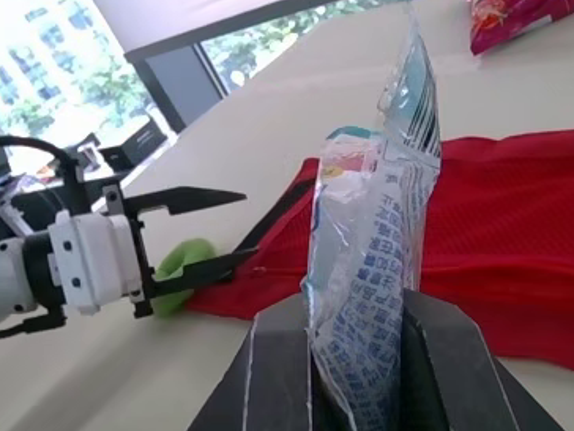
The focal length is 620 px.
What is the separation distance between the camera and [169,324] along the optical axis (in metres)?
0.448

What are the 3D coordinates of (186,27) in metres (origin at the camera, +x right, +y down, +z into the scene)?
(-0.218, -0.405, 1.390)

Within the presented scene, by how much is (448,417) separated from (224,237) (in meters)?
0.462

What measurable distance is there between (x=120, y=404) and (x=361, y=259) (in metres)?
0.364

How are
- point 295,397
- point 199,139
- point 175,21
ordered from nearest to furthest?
point 295,397 < point 199,139 < point 175,21

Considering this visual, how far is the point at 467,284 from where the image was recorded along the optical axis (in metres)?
0.321

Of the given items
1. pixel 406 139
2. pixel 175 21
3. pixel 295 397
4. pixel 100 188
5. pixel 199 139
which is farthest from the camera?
pixel 175 21

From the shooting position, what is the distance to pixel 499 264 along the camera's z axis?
0.316 m

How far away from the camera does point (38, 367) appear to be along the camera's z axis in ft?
1.601

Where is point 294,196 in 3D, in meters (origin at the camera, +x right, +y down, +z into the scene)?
(0.006, -0.015, 0.506)

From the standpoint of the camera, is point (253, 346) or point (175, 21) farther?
point (175, 21)

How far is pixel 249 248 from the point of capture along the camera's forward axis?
18.46 inches

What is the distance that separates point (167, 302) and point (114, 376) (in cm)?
6.4

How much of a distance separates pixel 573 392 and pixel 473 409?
0.720 feet

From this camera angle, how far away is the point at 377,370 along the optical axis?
7.2cm

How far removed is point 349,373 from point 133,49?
5.273ft

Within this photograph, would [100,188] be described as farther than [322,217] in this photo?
Yes

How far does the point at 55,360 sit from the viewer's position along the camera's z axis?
0.483 m

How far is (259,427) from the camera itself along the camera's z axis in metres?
0.061

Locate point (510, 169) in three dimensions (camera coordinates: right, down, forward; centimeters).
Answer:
(14.0, -2.8, 39.1)

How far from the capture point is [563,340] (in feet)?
0.874
